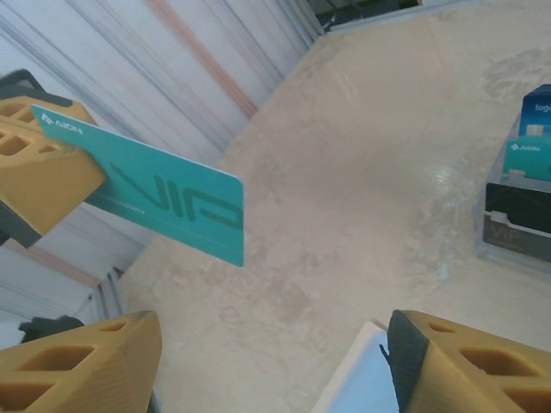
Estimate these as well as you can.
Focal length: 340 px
Of the surface at (234, 236) and the surface at (301, 189), the one nearer the lens is the surface at (234, 236).
Measured from the camera, the surface at (495, 215) is 26.3 centimetres away.
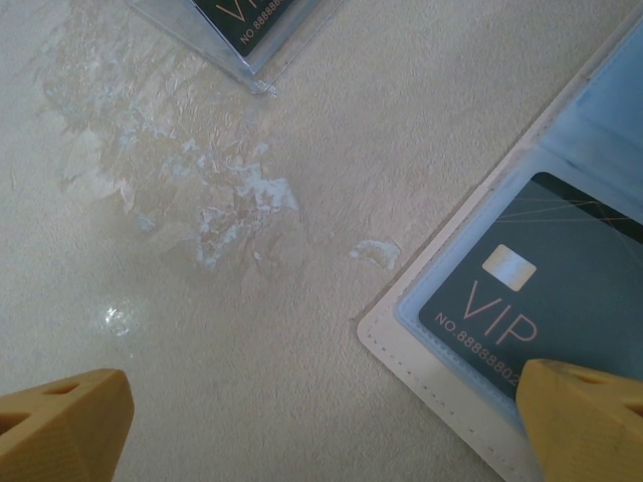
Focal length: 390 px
Of the surface at (196, 360) and the surface at (618, 179), the one nearer the lens is the surface at (618, 179).
Measured from the camera, the surface at (454, 130) is 12.5 centimetres away.
